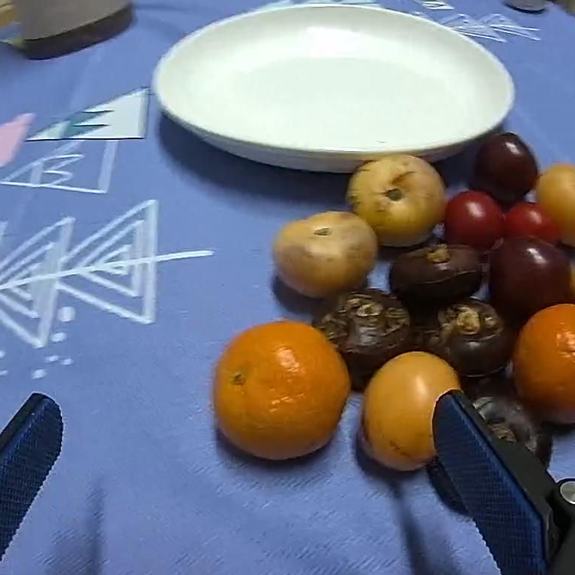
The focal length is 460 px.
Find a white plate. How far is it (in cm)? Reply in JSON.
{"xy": [334, 87], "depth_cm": 32.7}
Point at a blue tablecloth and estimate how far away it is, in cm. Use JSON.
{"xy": [114, 543], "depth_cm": 13.7}
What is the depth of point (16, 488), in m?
0.084
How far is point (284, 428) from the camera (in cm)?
13.5
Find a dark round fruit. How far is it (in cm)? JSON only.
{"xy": [510, 419], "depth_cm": 13.3}
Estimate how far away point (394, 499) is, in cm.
13.8
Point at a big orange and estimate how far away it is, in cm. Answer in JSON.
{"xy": [282, 389], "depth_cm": 13.6}
